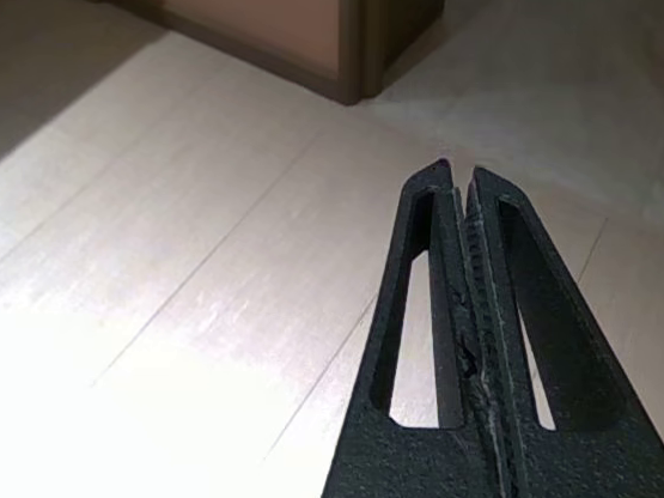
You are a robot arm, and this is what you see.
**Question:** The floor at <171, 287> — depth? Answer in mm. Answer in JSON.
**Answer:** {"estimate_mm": 906}

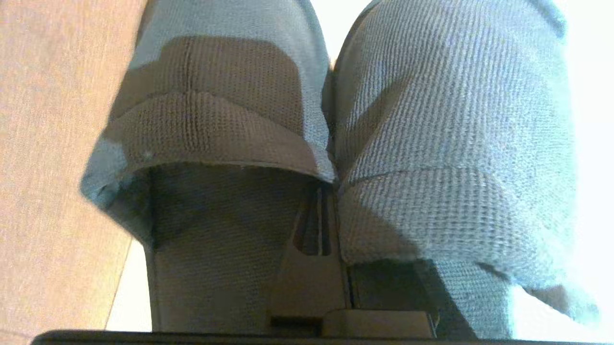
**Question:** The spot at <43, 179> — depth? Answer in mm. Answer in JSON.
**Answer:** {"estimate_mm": 358}

